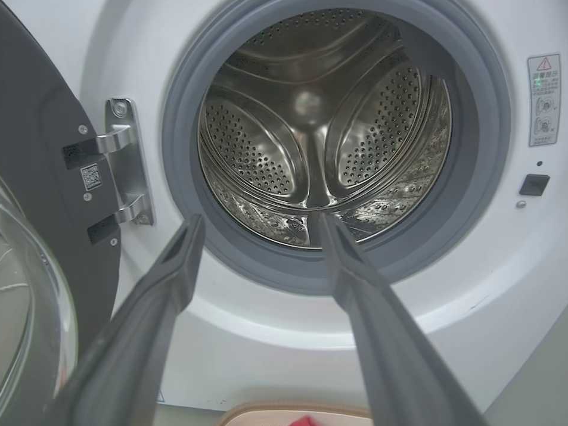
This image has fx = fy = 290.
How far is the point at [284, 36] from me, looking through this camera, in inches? 21.8 in
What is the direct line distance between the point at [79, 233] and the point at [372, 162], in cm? 61.2 cm
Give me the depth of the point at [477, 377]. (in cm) 43.1 cm
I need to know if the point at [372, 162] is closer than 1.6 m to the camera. yes
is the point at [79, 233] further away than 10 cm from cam yes
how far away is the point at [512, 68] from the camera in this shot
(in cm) 24.8 cm
